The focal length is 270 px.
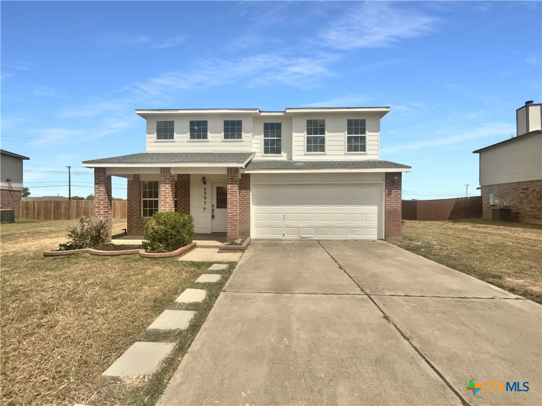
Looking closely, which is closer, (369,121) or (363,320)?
(363,320)

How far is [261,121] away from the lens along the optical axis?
1330cm

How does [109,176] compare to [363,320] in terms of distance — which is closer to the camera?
[363,320]

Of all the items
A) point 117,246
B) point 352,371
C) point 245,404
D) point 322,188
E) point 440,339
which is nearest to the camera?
point 245,404

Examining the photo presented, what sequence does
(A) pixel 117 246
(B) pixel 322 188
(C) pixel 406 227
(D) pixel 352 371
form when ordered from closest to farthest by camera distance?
(D) pixel 352 371
(A) pixel 117 246
(B) pixel 322 188
(C) pixel 406 227

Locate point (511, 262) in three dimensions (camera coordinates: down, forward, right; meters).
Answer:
(1.71, 7.70, 6.92)

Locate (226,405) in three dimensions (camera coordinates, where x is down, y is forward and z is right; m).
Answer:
(1.77, 2.33, -0.39)

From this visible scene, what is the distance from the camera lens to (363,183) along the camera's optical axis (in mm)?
11258

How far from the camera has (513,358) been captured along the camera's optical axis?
307cm

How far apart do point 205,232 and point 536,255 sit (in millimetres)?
12327

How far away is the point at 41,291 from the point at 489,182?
28692mm

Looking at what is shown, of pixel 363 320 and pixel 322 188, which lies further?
pixel 322 188

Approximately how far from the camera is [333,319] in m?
3.98

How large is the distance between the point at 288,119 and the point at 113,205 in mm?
20740

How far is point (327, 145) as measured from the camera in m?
13.0

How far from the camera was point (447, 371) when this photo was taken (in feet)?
9.24

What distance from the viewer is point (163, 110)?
1304 cm

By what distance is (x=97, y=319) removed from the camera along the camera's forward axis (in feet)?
13.1

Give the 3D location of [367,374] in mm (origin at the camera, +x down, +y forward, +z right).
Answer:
(1769, 2758, 995)

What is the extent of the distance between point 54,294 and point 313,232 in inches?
342

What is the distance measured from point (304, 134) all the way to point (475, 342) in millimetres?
10929

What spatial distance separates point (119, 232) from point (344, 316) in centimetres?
1298

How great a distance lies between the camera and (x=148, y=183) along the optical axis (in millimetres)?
12625
